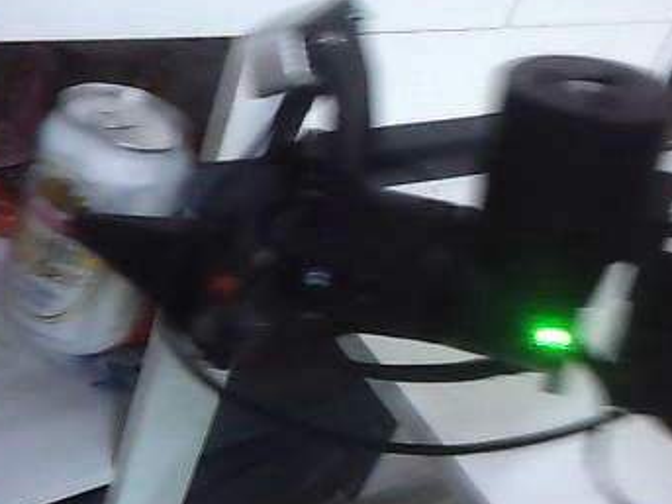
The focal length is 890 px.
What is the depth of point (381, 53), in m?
0.554
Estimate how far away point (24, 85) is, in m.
0.923
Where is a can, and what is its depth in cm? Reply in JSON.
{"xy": [112, 155], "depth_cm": 37.1}
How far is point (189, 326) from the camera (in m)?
0.319
